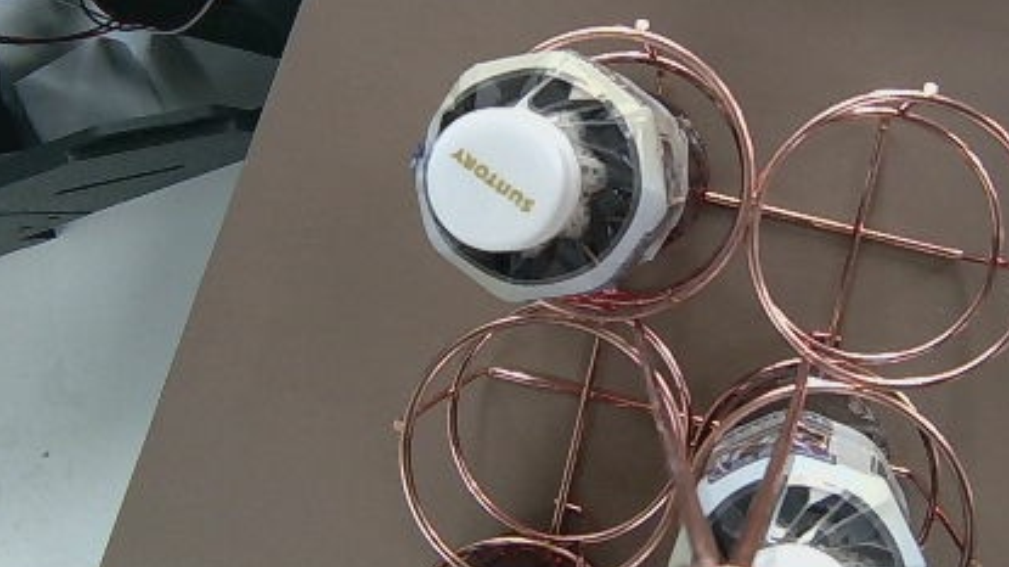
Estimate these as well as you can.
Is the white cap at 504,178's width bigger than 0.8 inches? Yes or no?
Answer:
Yes
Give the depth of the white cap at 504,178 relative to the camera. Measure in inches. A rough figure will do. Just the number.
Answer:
9
